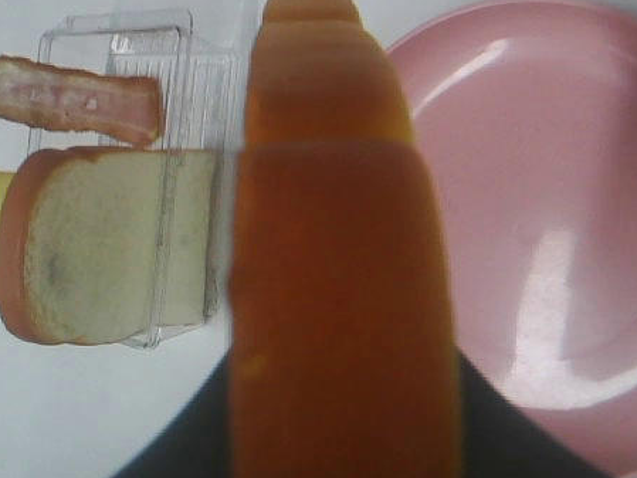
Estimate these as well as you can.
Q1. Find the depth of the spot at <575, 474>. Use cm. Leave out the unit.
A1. 7.2

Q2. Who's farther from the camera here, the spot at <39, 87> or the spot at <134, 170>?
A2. spot at <39, 87>

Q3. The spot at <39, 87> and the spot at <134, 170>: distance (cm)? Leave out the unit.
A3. 13.5

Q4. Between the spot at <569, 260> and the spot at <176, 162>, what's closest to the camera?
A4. spot at <569, 260>

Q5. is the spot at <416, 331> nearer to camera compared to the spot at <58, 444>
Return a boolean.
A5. True

